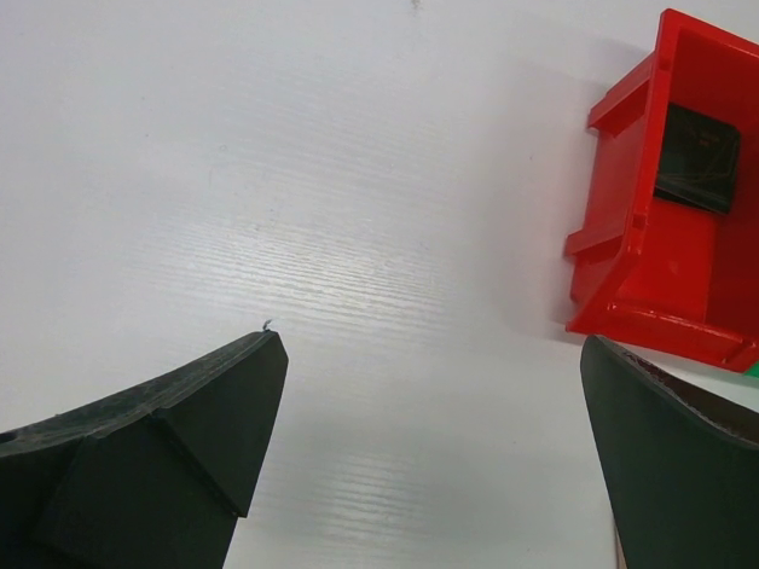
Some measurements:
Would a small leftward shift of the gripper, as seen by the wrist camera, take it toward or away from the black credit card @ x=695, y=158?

away from

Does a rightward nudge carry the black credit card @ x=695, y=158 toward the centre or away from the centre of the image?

away from the centre

